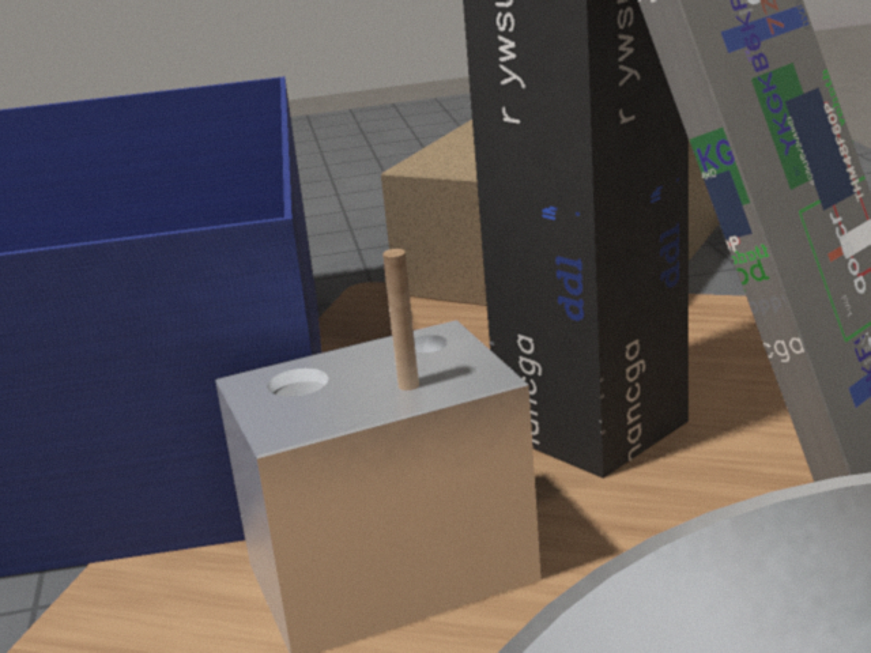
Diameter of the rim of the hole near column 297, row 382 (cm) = 1.7
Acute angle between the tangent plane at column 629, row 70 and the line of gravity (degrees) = 0
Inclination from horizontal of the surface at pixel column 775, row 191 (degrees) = 66
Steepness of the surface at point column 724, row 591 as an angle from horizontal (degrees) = 68
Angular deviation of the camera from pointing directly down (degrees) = 66
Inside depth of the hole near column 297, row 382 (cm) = 0.4
